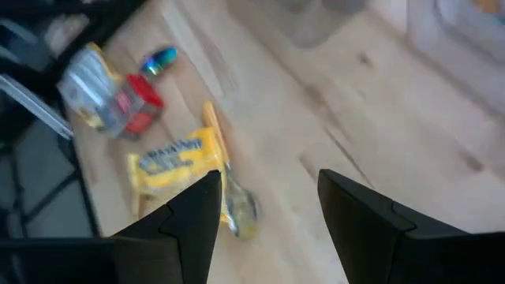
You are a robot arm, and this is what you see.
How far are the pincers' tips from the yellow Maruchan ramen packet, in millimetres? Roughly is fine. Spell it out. two hundred forty millimetres
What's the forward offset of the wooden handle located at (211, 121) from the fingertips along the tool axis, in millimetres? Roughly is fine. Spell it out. two hundred forty millimetres
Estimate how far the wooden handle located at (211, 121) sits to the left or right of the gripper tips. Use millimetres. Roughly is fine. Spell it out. left: sixty-five millimetres
